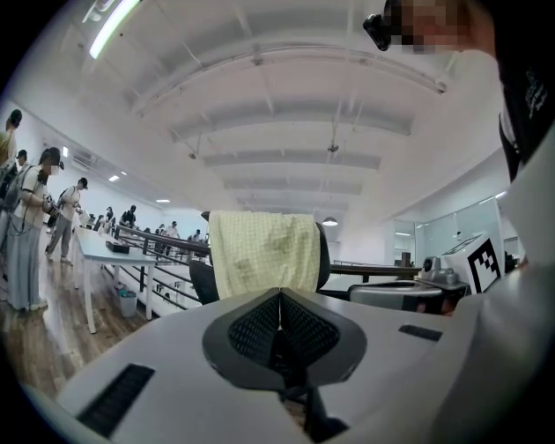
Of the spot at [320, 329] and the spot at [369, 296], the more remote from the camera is the spot at [369, 296].
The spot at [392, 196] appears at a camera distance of 3.45 m.
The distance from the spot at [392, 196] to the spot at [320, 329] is 5.08 m.
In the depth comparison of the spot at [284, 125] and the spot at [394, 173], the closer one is the spot at [284, 125].
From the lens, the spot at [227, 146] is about 3.08 m away.
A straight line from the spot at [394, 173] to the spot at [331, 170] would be 1.89 m long.
